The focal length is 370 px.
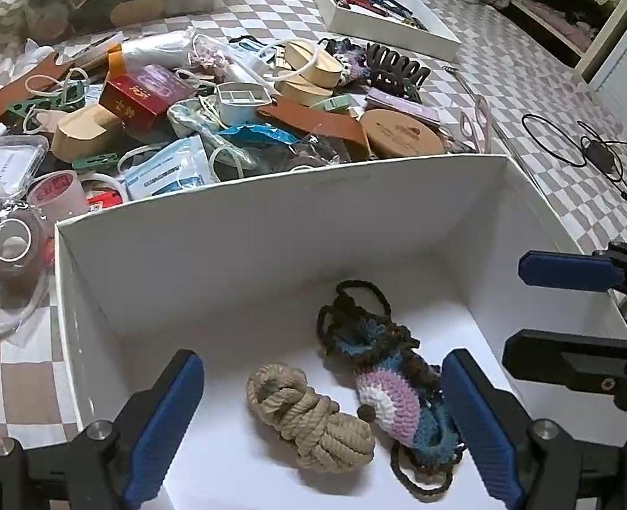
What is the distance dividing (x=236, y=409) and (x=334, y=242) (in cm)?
11.5

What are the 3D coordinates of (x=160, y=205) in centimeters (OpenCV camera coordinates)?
(-6.0, -1.9, 13.5)

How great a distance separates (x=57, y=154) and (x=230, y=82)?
0.185m

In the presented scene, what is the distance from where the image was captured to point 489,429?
7.4cm

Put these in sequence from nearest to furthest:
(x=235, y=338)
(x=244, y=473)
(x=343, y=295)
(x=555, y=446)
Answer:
(x=555, y=446), (x=244, y=473), (x=235, y=338), (x=343, y=295)

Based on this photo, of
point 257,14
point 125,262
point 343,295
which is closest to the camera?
point 125,262

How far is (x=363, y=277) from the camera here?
27.2cm

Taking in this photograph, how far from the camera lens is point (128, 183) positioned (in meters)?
0.250

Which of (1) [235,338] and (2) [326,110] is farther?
(2) [326,110]

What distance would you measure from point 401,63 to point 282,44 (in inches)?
6.23

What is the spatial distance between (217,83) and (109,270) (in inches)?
11.23

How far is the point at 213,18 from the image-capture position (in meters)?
0.488

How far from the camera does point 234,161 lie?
0.266m

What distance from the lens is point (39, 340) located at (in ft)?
0.587

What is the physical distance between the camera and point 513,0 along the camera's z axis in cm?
109.9

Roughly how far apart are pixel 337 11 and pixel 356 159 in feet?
1.232

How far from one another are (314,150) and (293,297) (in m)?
0.121

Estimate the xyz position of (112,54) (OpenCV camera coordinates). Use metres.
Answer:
(-0.199, -0.198, 0.286)

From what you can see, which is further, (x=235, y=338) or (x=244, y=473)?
(x=235, y=338)

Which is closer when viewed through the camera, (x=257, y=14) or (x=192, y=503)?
(x=192, y=503)

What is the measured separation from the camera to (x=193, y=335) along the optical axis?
216 millimetres

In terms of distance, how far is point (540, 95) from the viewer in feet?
2.313

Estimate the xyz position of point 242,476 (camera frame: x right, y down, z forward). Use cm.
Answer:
(-4.0, 12.3, 17.7)
